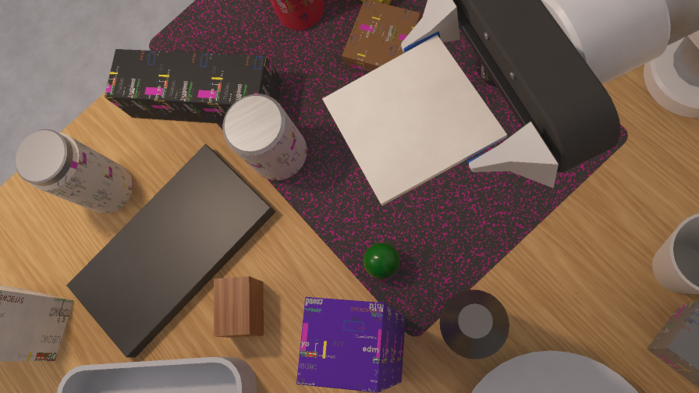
Which is at less depth: the tile at column 413, row 119 or the ball at column 381, row 260?
Answer:
the tile
So how far away from us is the can at column 264, row 136 in this picture?
Answer:
~689 mm
How big is the depth gap between the box at column 378, row 35 and pixel column 370, row 179?
Answer:
~386 mm
Does pixel column 334, row 99 appear deeper in the image than pixel column 628, row 0?
Answer:
yes
Report the depth value at pixel column 220, row 253.
Answer:
~757 mm
Distance of pixel column 237, row 282 from the lens?
Answer:
~713 mm
Say the depth of pixel column 667, row 111.
Answer:
~731 mm
